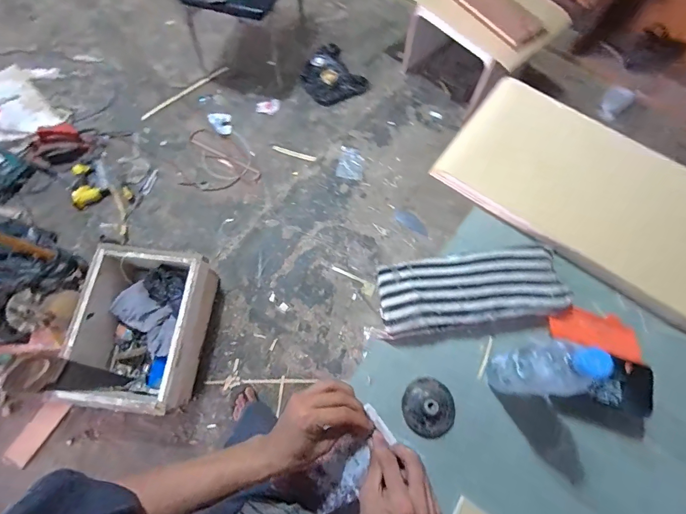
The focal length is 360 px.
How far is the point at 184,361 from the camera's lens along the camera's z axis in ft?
3.910

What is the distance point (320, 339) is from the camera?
143.3cm

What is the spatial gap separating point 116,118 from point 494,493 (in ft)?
7.004

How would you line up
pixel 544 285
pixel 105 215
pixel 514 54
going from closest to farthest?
pixel 544 285, pixel 514 54, pixel 105 215

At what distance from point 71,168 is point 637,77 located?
9.523 feet

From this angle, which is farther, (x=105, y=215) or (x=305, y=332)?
(x=105, y=215)

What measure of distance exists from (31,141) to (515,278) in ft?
6.928

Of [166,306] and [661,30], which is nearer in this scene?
[166,306]

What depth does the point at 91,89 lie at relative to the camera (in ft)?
6.379

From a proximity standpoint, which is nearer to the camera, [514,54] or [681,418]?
[681,418]

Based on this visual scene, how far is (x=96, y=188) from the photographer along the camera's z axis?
1.647 metres

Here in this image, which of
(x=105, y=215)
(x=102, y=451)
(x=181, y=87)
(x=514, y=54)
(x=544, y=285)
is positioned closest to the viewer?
(x=544, y=285)

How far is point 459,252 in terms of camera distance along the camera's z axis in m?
0.649

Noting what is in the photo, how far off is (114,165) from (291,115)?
2.825 ft

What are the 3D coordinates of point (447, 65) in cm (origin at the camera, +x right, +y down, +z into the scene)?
(53.1, -97.7, 182.2)

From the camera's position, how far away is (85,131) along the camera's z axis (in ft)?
5.616

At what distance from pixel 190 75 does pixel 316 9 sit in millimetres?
889

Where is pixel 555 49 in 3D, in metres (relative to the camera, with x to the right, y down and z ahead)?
(1.227, -1.199, 2.062)

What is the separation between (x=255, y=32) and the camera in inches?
70.89

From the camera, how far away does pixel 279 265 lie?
1.536m

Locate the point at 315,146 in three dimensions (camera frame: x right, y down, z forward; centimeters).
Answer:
(-13.6, -54.6, 177.7)

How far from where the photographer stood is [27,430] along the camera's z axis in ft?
4.312

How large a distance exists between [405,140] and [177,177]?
1.102 metres
